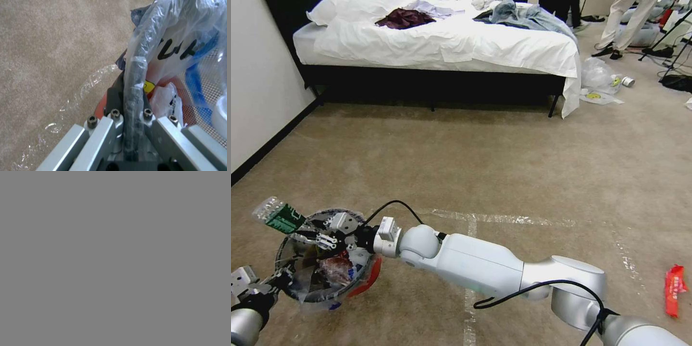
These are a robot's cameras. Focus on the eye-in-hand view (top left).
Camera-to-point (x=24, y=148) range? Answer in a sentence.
Point (x=24, y=148) lies at roughly 33.2 centimeters from the camera.
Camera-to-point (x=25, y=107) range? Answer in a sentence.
Point (x=25, y=107) lies at roughly 36.9 centimeters from the camera.
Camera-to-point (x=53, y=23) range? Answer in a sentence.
Point (x=53, y=23) lies at roughly 51.6 centimeters from the camera.
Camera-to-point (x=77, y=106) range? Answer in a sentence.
Point (x=77, y=106) lies at roughly 43.2 centimeters from the camera.
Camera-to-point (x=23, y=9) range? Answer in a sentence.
Point (x=23, y=9) lies at roughly 48.5 centimeters from the camera.
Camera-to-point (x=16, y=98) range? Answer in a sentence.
Point (x=16, y=98) lies at roughly 36.9 centimeters from the camera.
